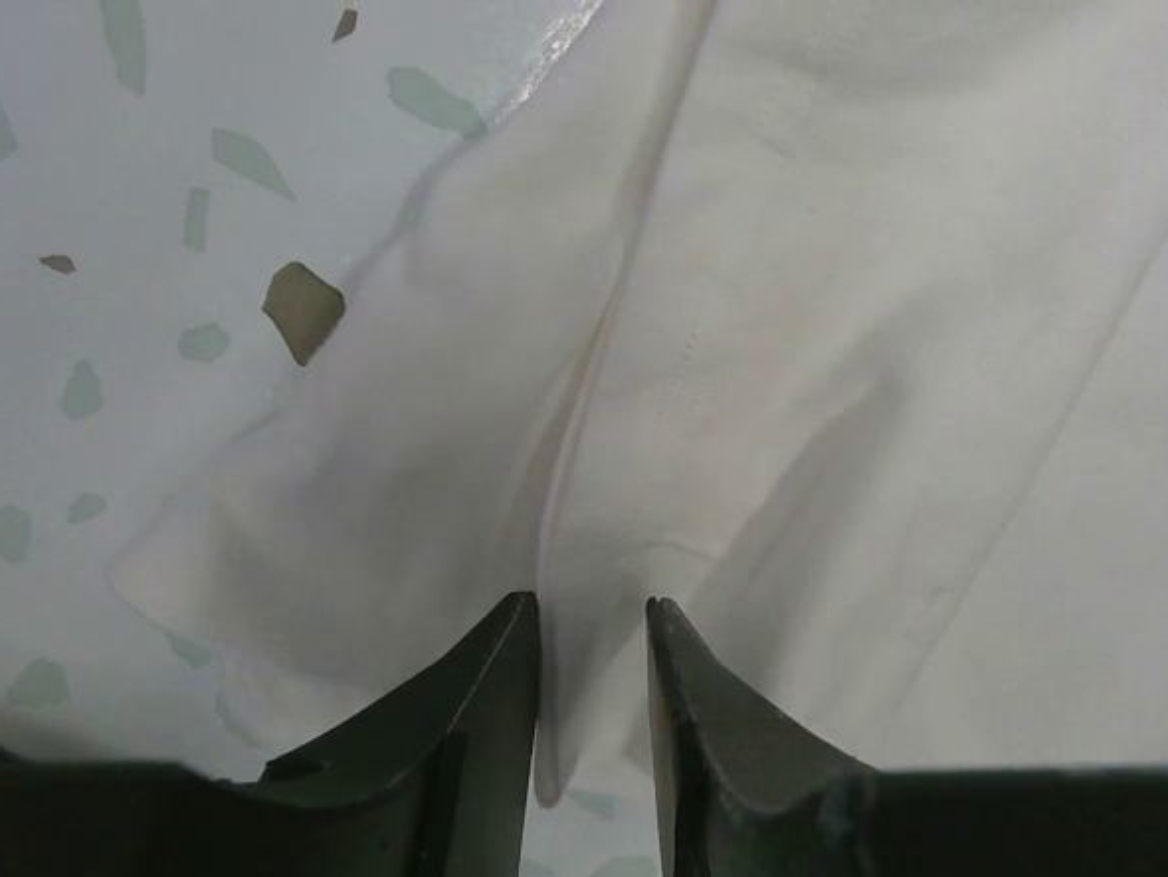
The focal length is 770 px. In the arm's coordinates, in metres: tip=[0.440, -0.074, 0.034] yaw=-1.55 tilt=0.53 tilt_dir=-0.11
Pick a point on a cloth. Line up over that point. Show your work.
Cloth: at (737, 337)
Going straight down, the gripper lands at: (589, 583)
Offset right in the picture ≈ 0.028 m
Offset up in the picture ≈ 0.050 m
Picture right, in the arm's axes = (cos(yaw), sin(yaw)) = (cos(-1.55), sin(-1.55)) = (0.021, -1.000)
Picture up, in the arm's axes = (-sin(yaw), cos(yaw)) = (1.000, 0.021)
Move = offset right · picture right + offset up · picture up = 0.028 · (0.021, -1.000) + 0.050 · (1.000, 0.021) = (0.051, -0.027) m
Goal = tip + move = (0.440, -0.074) + (0.051, -0.027) = (0.491, -0.101) m
Length of the move = √(0.051² + (-0.027)²) = 0.058 m
Lined up already (within 0.02 m)? 0.058 ≥ 0.02, so no
